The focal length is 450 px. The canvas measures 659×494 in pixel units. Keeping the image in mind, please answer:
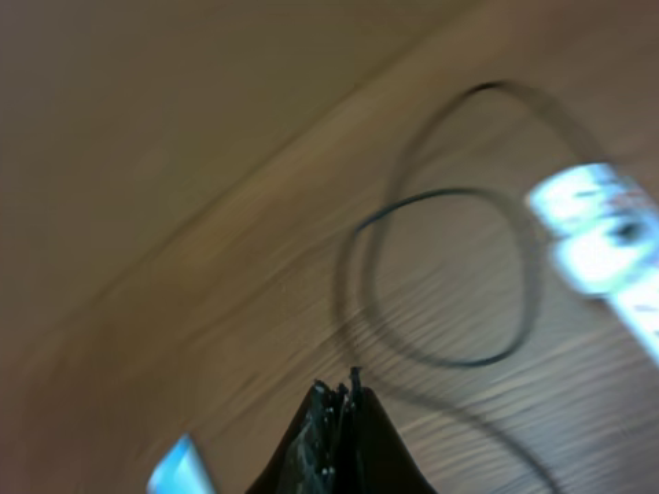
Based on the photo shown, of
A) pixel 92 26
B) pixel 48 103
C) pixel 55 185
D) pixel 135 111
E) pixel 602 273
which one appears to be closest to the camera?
pixel 602 273

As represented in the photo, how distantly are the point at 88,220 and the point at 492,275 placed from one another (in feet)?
1.617

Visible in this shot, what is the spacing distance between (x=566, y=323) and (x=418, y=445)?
0.552ft

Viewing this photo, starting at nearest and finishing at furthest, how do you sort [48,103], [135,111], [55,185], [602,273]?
[602,273] → [48,103] → [135,111] → [55,185]

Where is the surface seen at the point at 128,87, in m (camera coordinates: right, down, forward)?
(-0.203, -0.162, 0.458)

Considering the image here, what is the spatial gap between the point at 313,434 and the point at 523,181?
398 mm

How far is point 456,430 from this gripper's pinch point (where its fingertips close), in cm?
33.2

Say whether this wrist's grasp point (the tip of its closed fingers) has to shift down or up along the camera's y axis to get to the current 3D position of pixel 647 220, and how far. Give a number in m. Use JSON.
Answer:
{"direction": "up", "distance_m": 0.055}

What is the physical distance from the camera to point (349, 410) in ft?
0.260

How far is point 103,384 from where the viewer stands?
2.153 ft

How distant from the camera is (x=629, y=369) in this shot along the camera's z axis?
1.075ft

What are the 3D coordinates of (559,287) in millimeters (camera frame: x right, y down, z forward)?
(196, 35, 370)

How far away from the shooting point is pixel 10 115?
0.442 meters

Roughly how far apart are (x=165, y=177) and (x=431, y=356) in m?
0.387

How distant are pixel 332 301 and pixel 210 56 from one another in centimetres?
28.5

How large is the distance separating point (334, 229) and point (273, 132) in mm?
158

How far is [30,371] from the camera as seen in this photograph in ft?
2.526

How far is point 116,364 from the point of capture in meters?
0.654

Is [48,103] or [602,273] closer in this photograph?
[602,273]

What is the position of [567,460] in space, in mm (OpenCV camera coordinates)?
(184, 165, 334)

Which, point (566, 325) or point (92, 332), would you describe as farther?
point (92, 332)

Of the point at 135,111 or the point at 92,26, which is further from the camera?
the point at 135,111

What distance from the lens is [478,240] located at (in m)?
0.418

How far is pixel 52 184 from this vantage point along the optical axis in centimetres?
51.9

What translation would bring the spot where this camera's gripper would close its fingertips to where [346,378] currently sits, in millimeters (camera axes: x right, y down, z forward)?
(14, 99, 359)

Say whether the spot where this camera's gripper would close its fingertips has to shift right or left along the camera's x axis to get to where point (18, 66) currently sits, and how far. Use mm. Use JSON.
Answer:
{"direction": "left", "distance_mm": 282}

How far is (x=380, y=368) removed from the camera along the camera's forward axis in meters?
0.436
